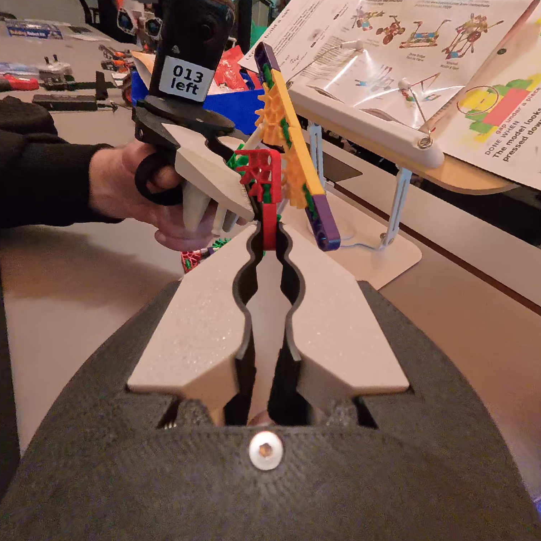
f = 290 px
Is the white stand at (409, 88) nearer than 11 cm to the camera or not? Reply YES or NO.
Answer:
NO.
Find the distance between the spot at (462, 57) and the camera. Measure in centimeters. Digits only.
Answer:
25.0
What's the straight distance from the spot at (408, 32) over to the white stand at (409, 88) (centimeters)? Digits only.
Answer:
8.5
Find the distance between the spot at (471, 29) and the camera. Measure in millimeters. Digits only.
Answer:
248
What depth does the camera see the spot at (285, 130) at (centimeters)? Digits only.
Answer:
13.2
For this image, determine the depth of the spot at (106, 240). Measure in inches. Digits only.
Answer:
14.3
